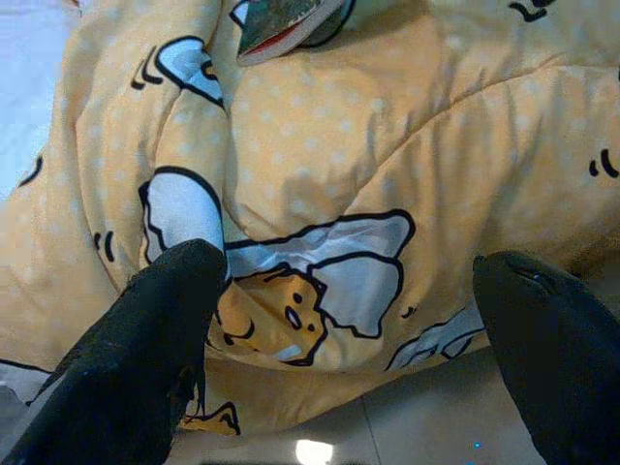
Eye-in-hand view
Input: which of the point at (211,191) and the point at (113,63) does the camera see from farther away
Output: The point at (113,63).
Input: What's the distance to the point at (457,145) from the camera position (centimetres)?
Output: About 31.3 cm.
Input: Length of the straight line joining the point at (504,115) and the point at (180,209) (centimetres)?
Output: About 26.3 cm.
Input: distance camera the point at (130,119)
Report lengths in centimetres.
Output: About 32.2 cm.
